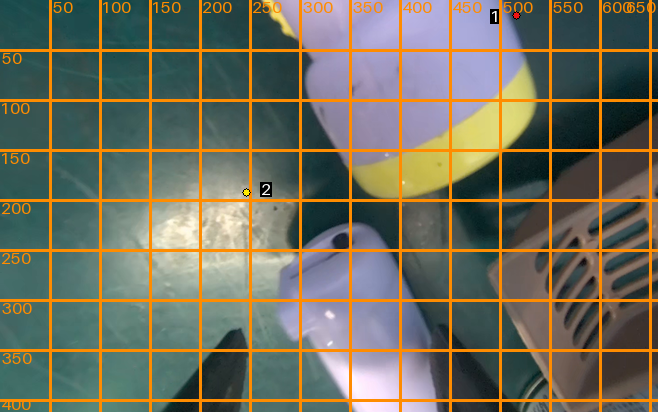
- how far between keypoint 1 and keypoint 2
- around 103 millimeters
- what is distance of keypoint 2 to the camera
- around 109 millimeters
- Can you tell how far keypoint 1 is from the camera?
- around 88 millimeters
